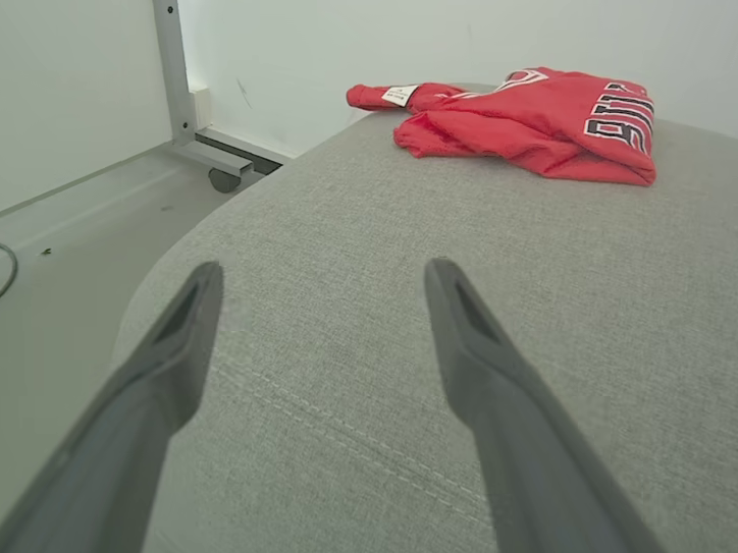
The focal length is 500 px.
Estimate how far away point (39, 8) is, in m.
0.724
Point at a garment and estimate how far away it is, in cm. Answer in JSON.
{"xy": [564, 120], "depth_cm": 36.8}
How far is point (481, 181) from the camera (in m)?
0.357
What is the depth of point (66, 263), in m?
0.872
